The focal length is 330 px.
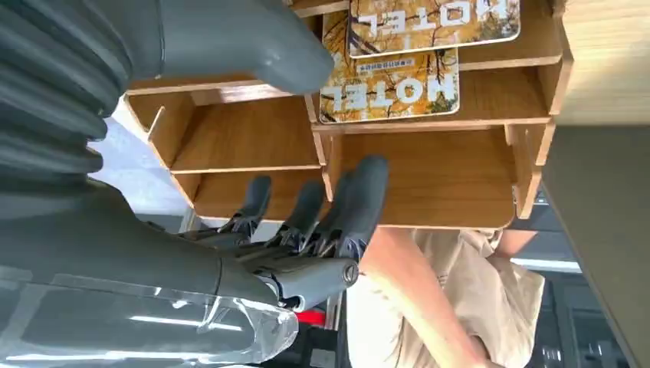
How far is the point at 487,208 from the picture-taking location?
0.560 ft

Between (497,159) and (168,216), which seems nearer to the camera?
(497,159)

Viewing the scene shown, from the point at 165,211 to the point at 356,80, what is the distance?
3.250 meters

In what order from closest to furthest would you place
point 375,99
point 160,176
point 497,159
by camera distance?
point 375,99 < point 497,159 < point 160,176

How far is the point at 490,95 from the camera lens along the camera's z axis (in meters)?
0.146

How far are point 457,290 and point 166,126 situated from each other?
2.144ft

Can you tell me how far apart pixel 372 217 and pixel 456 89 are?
60mm

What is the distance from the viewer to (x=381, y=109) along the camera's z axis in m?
0.132

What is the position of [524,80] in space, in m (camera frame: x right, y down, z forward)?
(0.088, -0.047, 0.145)

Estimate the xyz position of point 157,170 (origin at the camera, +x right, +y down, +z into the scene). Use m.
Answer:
(-1.178, -0.111, 2.315)

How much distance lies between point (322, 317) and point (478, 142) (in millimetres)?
1283

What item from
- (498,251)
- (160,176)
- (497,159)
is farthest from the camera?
(160,176)

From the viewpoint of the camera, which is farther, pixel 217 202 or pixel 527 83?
pixel 217 202

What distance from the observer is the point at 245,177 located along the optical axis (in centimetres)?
22.5

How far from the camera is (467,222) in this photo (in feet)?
0.557

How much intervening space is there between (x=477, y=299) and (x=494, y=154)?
0.605m

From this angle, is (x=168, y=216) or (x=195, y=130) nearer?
(x=195, y=130)

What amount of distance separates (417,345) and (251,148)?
1.773ft

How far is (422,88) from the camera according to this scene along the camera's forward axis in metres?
0.127

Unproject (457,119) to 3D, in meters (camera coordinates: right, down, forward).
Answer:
(0.057, -0.029, 0.143)

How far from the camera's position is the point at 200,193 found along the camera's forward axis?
228 mm

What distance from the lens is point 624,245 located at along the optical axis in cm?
17.3

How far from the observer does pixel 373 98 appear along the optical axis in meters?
0.133
